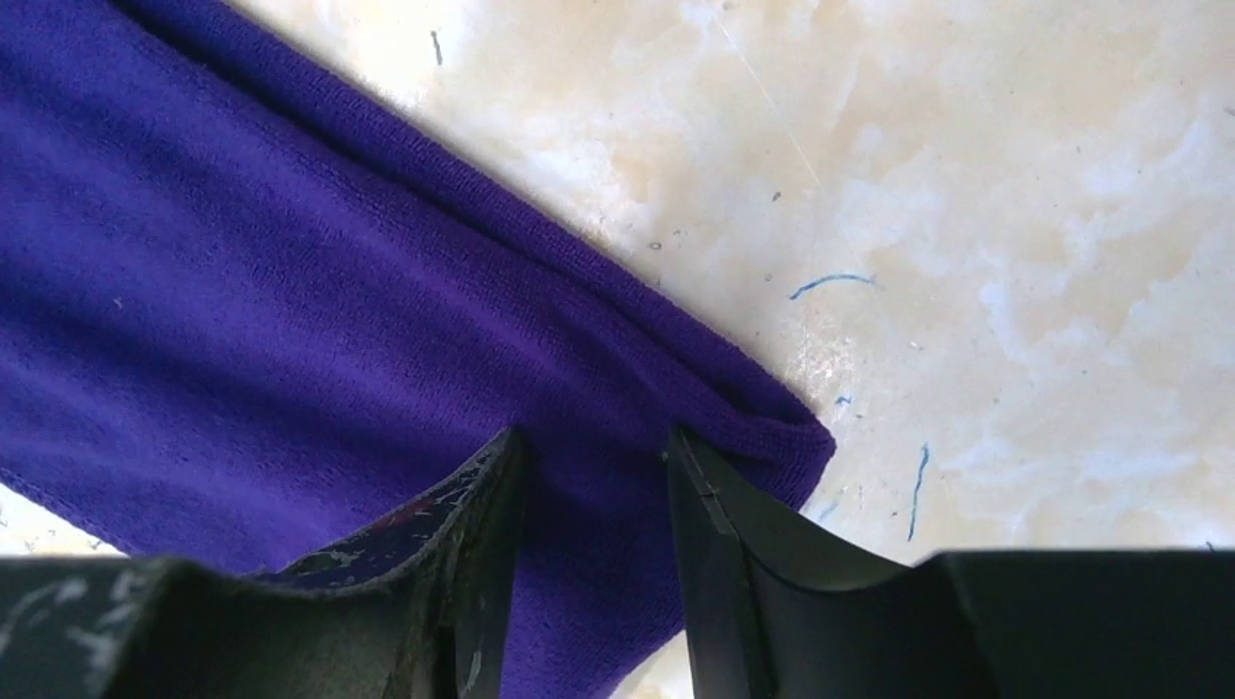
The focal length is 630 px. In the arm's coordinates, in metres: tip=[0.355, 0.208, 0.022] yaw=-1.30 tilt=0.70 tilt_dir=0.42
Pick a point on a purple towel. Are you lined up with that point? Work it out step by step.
Purple towel: pixel (297, 309)
Where the gripper would land if lowered vertically: (601, 440)
Error right in the image ≈ -0.069 m
Error up in the image ≈ 0.031 m
Image right, in the arm's axes = (cos(yaw), sin(yaw)) = (cos(-1.30), sin(-1.30)) = (0.267, -0.964)
Image up, in the arm's axes = (-sin(yaw), cos(yaw)) = (0.964, 0.267)
Move = error right * image right + error up * image up = -0.069 * (0.267, -0.964) + 0.031 * (0.964, 0.267) = (0.011, 0.075) m
Target = tip + move = (0.355, 0.208) + (0.011, 0.075) = (0.366, 0.283) m
Distance to move = sqrt(0.011^2 + 0.075^2) = 0.076 m
Lined up (within 0.02 m)? 0.076 >= 0.02, so no
